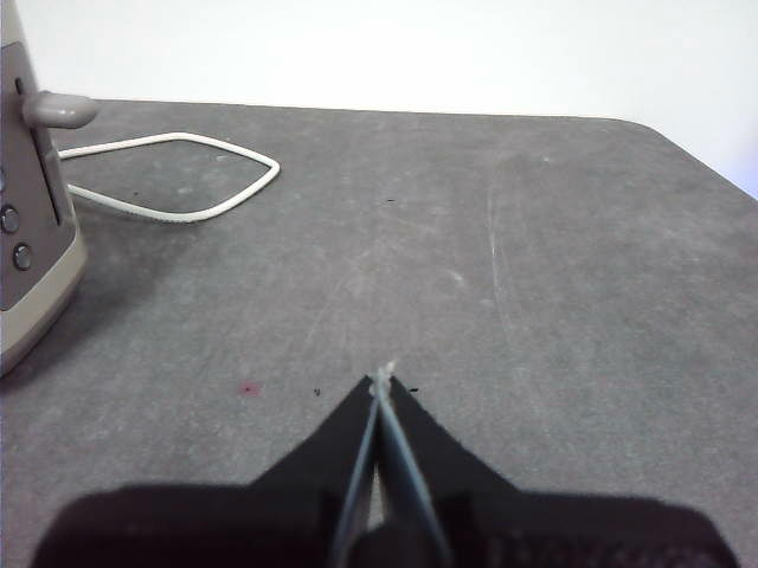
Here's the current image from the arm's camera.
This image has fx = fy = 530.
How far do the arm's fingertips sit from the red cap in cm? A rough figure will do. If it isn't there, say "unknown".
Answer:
unknown
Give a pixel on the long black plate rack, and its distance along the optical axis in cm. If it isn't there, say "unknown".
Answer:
unknown
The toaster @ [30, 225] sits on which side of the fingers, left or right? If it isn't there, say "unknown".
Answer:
left
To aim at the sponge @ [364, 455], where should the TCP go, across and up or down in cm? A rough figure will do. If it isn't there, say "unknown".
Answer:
unknown
